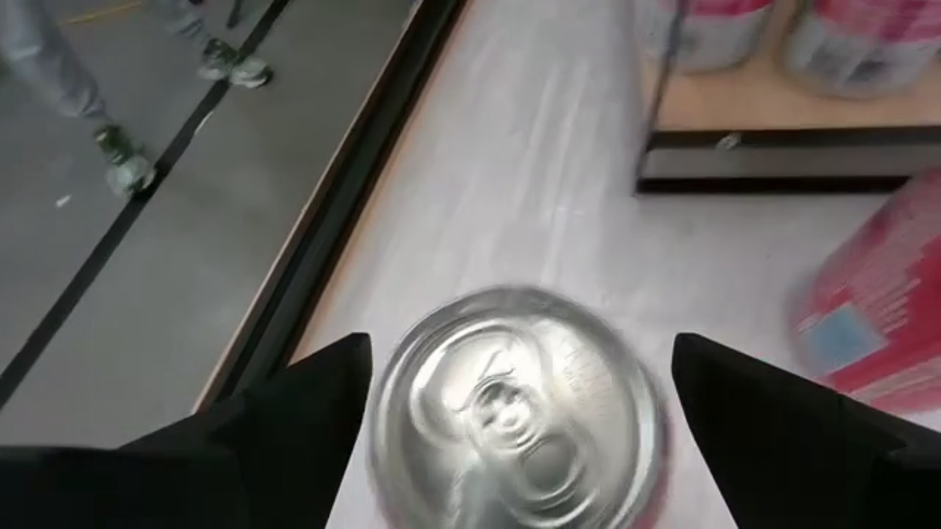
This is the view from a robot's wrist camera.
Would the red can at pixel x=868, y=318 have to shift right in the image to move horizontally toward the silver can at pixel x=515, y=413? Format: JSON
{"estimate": "no"}
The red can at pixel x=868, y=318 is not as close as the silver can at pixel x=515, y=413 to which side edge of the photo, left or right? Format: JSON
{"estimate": "left"}
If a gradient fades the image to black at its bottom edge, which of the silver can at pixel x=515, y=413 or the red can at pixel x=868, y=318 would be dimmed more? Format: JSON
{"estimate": "the silver can"}
